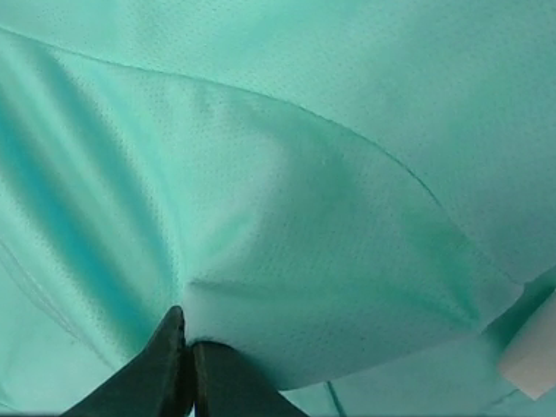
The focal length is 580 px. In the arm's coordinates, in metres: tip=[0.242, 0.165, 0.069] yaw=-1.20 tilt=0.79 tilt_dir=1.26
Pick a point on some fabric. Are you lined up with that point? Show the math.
Fabric: at (338, 120)
Spot straight below the gripper: (267, 267)
Gap right in the picture ≈ 0.020 m
Gap up in the picture ≈ 0.048 m
Picture right, in the arm's axes = (cos(yaw), sin(yaw)) = (cos(-1.20), sin(-1.20)) = (0.362, -0.932)
Picture up, in the arm's axes = (-sin(yaw), cos(yaw)) = (0.932, 0.362)
Move = gap right × picture right + gap up × picture up = 0.020 × (0.362, -0.932) + 0.048 × (0.932, 0.362) = (0.052, -0.001) m
Target = tip + move = (0.242, 0.165) + (0.052, -0.001) = (0.294, 0.164) m
Distance to move = √(0.052² + (-0.001)²) = 0.052 m
Lined up (within 0.02 m)? 0.052 ≥ 0.02, so no
